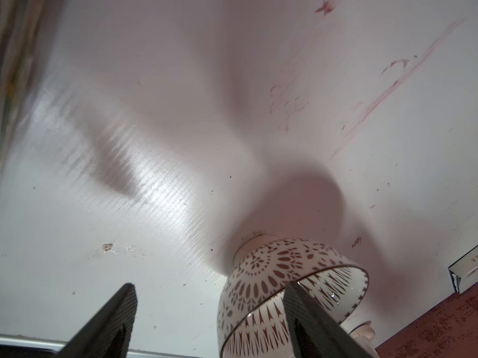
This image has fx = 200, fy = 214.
### How far do the fingertips need to slide left or right to match up with the patterned bowl at (273, 261)?
Right 40mm

### camera to the patterned bowl at (273, 261) distance pls
About 128mm

